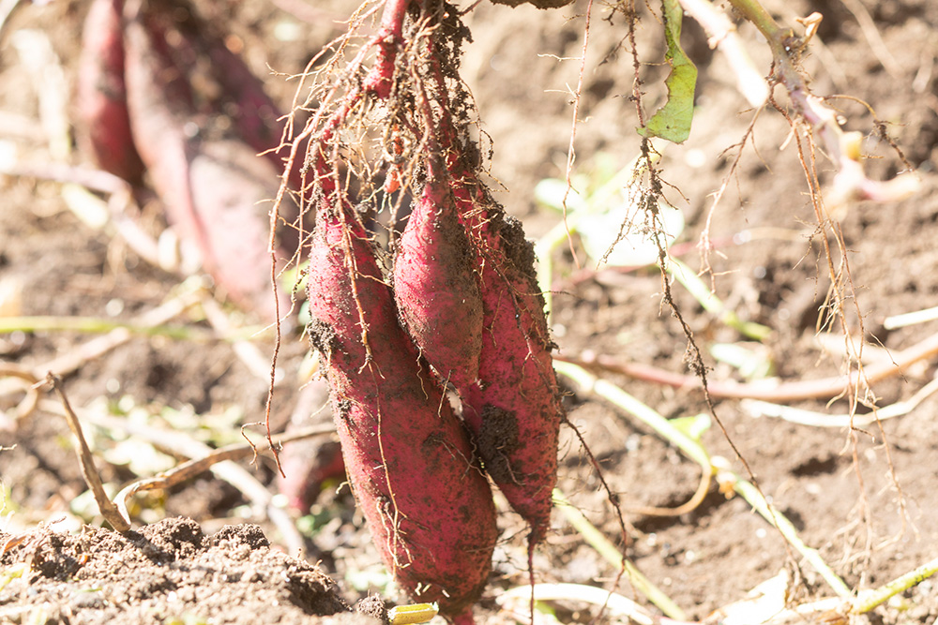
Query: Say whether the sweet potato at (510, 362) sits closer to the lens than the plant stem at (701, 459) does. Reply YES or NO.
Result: YES
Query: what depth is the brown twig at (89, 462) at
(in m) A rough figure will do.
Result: 0.46 meters
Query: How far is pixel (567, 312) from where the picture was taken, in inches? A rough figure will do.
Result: 29 inches
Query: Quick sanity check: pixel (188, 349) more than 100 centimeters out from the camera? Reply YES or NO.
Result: NO
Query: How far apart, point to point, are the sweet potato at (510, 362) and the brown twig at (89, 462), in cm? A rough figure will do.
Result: 19 centimeters
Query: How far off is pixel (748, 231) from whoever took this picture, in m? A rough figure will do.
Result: 0.73 meters
